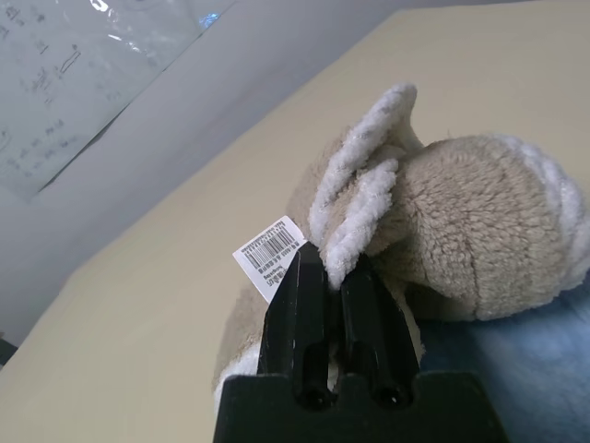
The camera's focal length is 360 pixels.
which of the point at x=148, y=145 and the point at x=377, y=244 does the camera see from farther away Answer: the point at x=148, y=145
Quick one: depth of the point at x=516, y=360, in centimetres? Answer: 13.8 cm
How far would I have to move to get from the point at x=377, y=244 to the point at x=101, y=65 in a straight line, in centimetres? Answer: 121.2 cm
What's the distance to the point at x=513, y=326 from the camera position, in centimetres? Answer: 14.5 cm
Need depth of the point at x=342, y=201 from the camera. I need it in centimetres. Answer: 11.0 cm
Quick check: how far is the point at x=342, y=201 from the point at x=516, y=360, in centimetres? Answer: 9.7 cm
